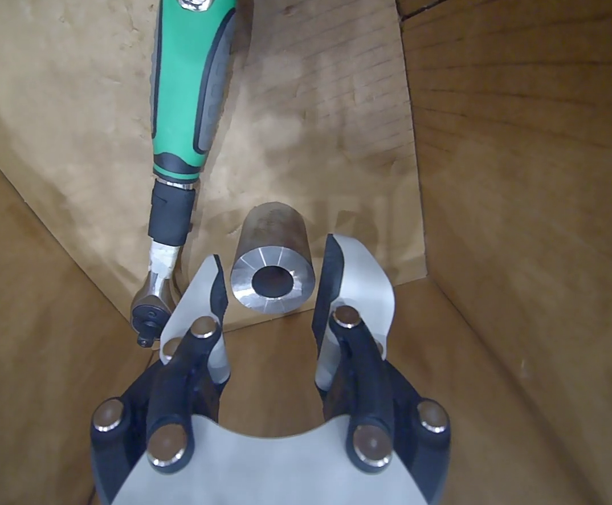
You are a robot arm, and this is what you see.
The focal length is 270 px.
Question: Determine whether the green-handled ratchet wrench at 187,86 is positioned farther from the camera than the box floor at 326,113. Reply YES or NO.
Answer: NO.

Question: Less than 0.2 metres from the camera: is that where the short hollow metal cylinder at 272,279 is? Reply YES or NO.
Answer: YES.

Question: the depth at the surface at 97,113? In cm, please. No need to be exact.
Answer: ~12 centimetres.

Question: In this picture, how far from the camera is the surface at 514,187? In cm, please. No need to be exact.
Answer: ~8 centimetres.

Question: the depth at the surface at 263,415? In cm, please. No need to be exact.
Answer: ~15 centimetres.

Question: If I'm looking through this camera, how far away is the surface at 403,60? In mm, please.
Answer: ~125 millimetres.

